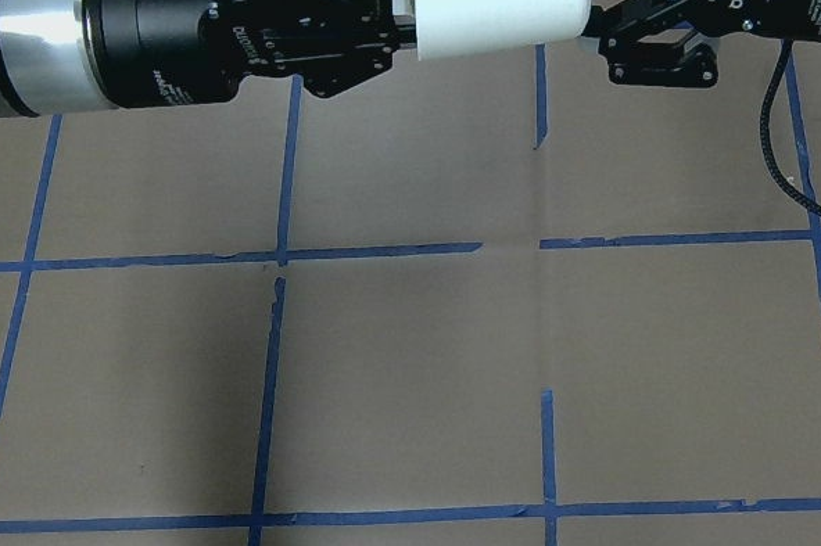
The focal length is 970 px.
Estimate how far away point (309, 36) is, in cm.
48.9
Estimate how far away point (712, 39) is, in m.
0.52
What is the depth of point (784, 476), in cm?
78.9
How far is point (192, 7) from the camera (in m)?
0.47
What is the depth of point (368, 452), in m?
0.81
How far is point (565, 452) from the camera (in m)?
0.80
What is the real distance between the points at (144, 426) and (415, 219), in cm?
29.7
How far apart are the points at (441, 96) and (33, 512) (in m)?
0.52
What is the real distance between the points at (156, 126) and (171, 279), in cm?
16.7
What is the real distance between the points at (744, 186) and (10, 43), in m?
0.63
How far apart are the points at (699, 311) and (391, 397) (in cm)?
27.7
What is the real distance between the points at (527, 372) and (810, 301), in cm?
25.6
